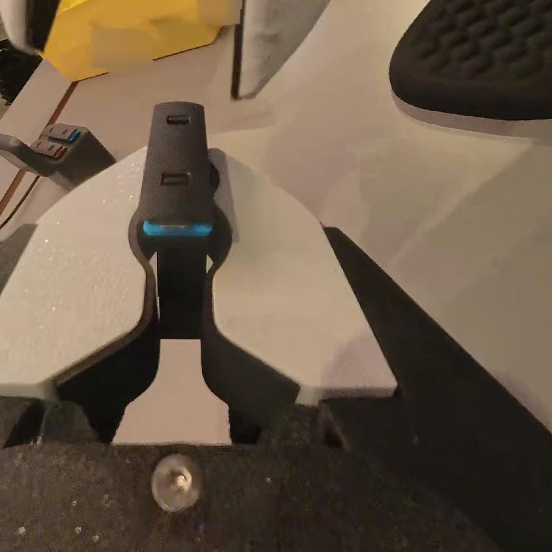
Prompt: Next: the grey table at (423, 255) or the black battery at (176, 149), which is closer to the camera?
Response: The black battery.

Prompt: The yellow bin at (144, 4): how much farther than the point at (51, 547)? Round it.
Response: Roughly 35 centimetres.

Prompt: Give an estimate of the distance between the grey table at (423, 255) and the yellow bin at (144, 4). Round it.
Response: Roughly 38 centimetres.

